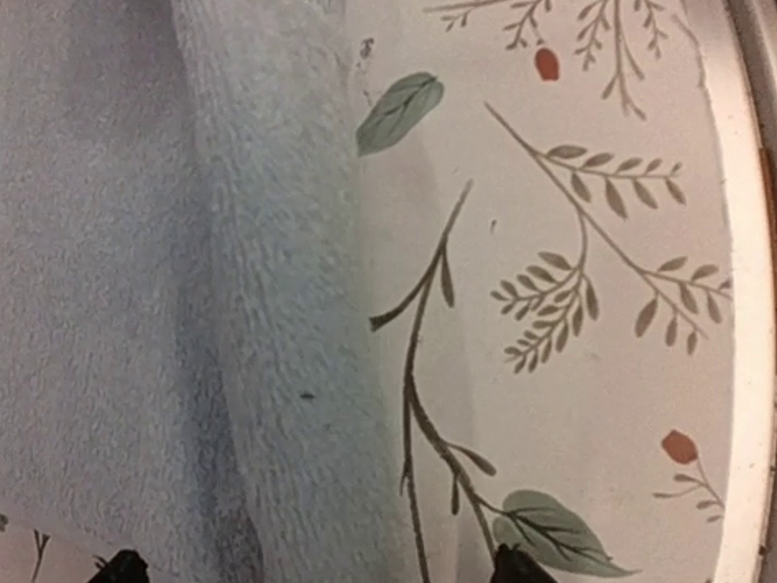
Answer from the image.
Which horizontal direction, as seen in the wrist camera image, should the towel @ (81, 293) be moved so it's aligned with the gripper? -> right
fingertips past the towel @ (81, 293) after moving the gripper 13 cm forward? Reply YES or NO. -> YES
